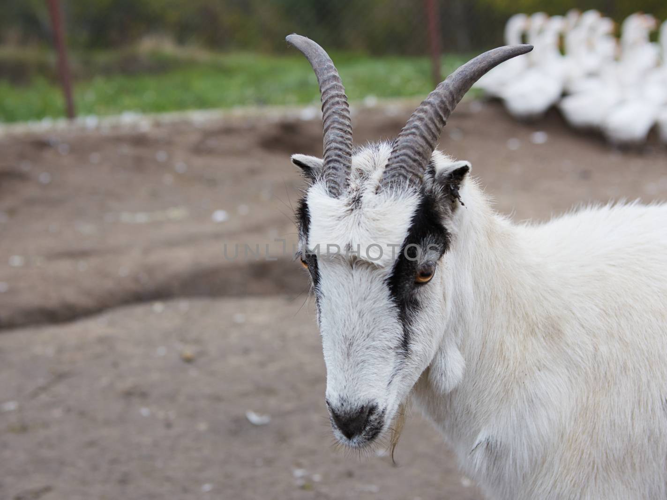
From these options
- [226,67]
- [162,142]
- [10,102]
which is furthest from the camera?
[226,67]

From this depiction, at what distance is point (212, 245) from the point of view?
6697 mm

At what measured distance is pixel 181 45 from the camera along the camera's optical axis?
15.4 metres

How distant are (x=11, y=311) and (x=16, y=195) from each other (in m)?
2.60

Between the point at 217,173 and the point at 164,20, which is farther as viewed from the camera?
the point at 164,20

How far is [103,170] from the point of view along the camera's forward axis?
8.27 meters

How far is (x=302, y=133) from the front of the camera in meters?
9.19

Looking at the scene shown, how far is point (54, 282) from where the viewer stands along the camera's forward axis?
20.0 feet

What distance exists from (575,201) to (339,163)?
20.2 feet

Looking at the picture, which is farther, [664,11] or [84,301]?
[664,11]

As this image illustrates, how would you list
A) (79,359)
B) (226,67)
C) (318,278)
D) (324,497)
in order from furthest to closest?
(226,67) > (79,359) > (324,497) > (318,278)

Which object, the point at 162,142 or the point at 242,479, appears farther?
the point at 162,142

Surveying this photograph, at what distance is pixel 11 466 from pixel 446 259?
314cm

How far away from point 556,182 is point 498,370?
21.2 feet

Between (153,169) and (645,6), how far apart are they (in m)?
12.4

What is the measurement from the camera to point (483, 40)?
47.3 ft

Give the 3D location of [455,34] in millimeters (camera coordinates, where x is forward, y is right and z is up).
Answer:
(14264, 2582, 4559)

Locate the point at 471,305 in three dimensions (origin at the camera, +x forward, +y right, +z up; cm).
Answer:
(249, 51, -21)

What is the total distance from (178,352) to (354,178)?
3408mm

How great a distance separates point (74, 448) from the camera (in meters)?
4.23

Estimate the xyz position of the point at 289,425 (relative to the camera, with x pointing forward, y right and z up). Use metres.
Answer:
(4.41, -0.29, -1.15)

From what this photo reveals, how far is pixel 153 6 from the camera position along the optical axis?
15.5 m

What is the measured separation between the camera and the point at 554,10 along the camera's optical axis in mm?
16685
